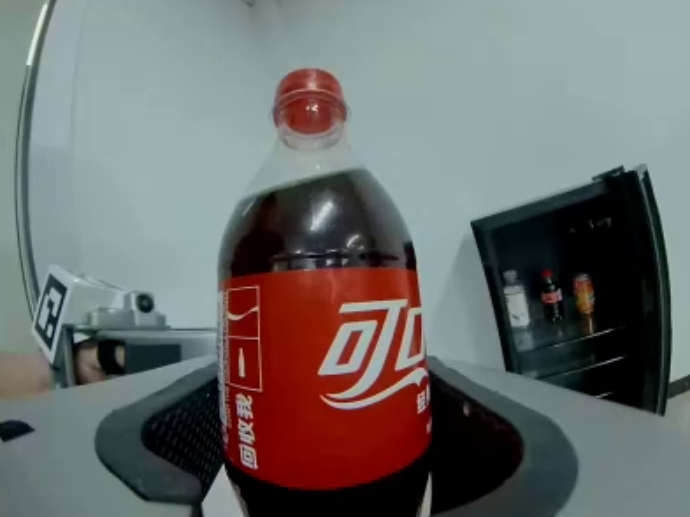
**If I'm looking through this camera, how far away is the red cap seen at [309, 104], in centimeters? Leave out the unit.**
10.4

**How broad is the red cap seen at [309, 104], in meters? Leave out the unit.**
0.030

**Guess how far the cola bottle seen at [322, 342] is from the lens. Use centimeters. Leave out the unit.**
7.0

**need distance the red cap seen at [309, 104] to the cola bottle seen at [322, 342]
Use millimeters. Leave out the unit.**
90

